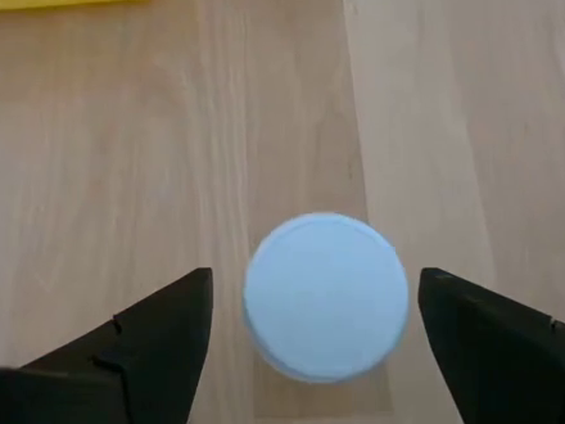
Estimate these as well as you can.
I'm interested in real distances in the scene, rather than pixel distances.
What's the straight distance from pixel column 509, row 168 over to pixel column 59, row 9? About 8.7 inches
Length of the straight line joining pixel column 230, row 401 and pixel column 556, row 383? About 4.5 inches
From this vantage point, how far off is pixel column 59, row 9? About 7.9 inches
